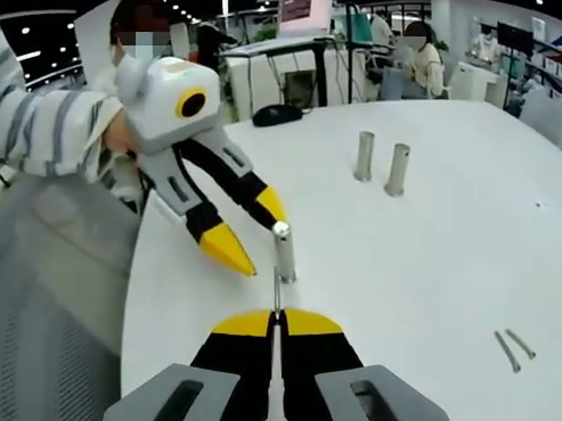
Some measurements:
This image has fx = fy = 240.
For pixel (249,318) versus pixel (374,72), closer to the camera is pixel (249,318).
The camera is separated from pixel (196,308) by 19.4 cm.
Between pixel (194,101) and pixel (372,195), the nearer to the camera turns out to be pixel (194,101).
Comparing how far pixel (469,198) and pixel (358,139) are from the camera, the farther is pixel (358,139).
